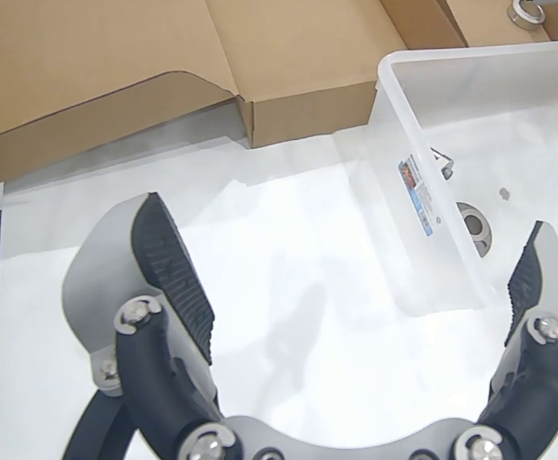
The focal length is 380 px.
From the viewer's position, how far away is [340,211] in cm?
32.0

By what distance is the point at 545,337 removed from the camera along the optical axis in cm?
7.5

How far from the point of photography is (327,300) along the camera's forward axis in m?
0.294

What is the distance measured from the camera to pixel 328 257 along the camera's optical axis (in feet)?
1.002

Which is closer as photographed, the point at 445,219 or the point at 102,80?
the point at 445,219

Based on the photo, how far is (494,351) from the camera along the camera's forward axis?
290 millimetres

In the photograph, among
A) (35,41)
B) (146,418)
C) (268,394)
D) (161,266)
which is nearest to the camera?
(146,418)

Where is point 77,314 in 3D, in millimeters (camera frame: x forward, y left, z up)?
(94, 47, -20)

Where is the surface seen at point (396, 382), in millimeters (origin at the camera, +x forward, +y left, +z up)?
(277, -88, -115)

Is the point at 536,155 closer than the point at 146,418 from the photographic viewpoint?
No

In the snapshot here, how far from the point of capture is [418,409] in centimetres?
27.2

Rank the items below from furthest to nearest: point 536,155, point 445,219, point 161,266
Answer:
point 536,155
point 445,219
point 161,266

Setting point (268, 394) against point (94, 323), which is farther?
point (268, 394)

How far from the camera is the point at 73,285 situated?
0.308 feet

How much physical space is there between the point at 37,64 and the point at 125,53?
0.242 ft

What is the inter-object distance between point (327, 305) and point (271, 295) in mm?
44

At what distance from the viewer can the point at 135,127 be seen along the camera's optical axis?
271mm

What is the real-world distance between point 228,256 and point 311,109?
0.134 meters

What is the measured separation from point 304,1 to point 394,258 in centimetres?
29.6

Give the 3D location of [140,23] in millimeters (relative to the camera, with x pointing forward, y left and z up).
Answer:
(301, 111, 166)

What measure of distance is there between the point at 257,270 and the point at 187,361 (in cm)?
20.9

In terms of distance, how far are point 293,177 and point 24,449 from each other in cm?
26.2

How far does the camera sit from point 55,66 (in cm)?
30.3
